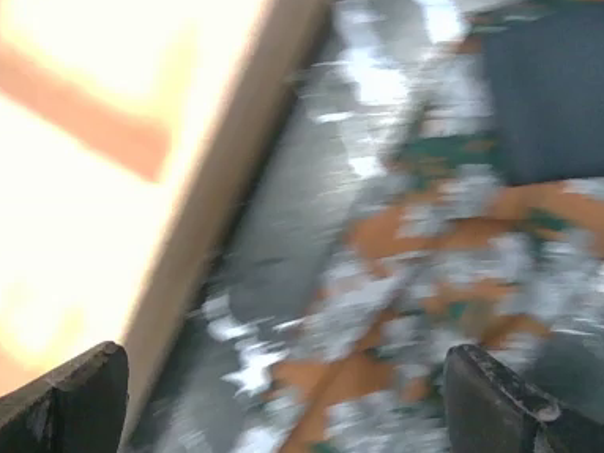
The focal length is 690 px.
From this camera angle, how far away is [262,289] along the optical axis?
244 millimetres

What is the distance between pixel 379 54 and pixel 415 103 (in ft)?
0.063

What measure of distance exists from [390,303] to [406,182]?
0.042 m

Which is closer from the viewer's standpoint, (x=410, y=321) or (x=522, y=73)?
(x=522, y=73)

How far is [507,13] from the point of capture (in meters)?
0.206

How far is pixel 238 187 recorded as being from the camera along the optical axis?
9.33 inches

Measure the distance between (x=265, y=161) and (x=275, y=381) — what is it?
79mm

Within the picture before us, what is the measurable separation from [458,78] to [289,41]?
53 millimetres

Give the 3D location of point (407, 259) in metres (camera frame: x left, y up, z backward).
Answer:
(-0.035, -0.011, -0.227)

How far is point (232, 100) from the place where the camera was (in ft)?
0.629

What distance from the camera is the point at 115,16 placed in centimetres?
23.9

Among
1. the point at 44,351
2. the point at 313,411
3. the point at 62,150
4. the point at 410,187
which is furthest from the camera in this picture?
the point at 44,351

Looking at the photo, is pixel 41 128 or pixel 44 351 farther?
pixel 44 351

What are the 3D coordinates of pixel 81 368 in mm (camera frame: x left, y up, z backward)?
(40, -26, -124)

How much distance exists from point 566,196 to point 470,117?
0.038m

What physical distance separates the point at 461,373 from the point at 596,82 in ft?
0.372

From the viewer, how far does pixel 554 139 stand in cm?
20.5

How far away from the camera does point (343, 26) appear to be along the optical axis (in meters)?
0.222

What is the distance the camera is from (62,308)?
263mm

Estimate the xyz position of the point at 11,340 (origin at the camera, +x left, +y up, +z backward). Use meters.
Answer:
(0.116, -0.046, -0.273)

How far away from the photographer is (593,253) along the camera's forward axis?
0.210 m

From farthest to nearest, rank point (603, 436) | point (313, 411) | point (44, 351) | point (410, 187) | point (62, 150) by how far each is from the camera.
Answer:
1. point (44, 351)
2. point (313, 411)
3. point (410, 187)
4. point (62, 150)
5. point (603, 436)

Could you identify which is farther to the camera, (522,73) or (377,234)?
(377,234)
